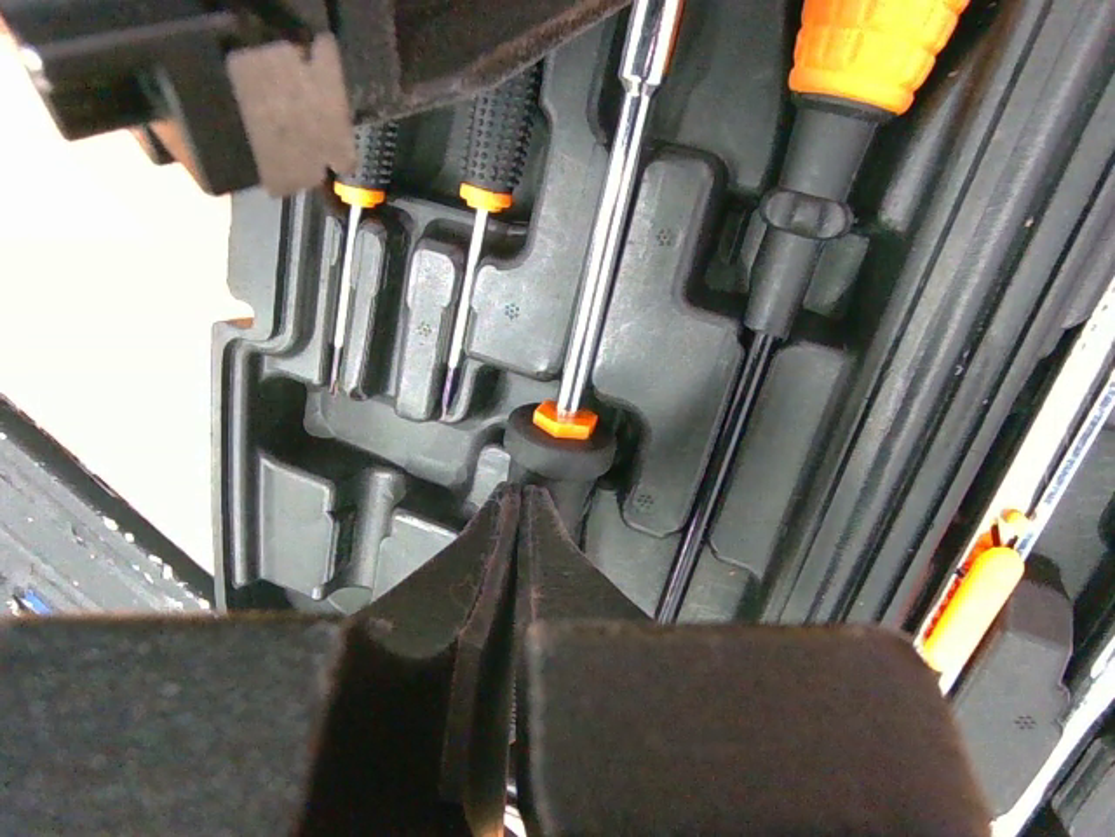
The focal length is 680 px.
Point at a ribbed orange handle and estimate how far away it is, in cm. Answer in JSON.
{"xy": [864, 51], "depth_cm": 10.2}
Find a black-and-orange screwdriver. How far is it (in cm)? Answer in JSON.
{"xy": [361, 190], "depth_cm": 13.6}
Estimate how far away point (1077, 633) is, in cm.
12.8
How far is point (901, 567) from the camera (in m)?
0.13
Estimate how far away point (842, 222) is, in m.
0.11
